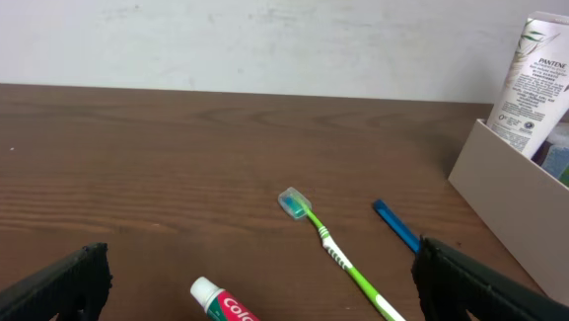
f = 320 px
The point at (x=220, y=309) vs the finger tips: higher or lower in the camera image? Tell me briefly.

In the camera image, the point at (x=220, y=309) appears lower than the finger tips.

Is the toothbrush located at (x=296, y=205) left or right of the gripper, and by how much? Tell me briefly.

About 43 mm to the right, I think.

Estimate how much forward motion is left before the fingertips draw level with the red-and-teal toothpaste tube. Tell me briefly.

Approx. 85 mm.

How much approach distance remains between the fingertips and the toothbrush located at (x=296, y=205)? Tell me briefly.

About 206 mm.

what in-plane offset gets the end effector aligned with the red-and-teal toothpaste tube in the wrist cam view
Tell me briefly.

Roughly 22 mm to the left and 135 mm down.

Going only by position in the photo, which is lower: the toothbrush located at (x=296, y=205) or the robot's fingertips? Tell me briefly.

The robot's fingertips are lower in the photo.

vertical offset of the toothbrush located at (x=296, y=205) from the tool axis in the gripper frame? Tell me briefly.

Move the gripper 136 mm down.

